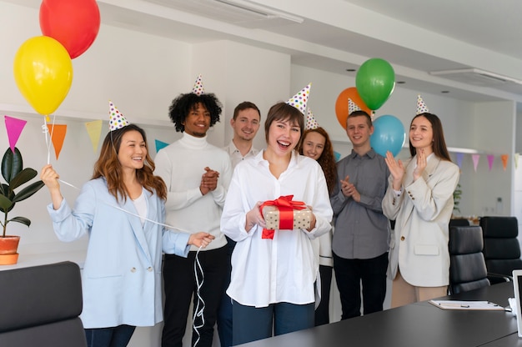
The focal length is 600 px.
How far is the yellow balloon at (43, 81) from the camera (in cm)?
268.6
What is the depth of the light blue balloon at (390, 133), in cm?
428.1
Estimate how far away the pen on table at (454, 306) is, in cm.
246.1
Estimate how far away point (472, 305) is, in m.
2.465
